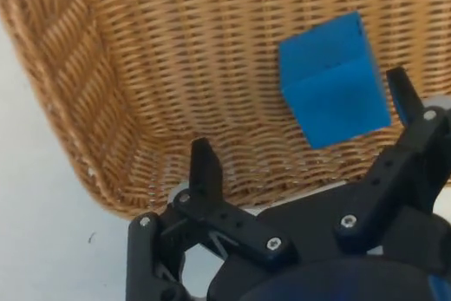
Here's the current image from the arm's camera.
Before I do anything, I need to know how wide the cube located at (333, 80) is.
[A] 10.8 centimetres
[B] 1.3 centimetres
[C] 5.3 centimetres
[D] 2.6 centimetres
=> [C]
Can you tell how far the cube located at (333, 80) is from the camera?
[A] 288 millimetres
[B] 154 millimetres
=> [A]
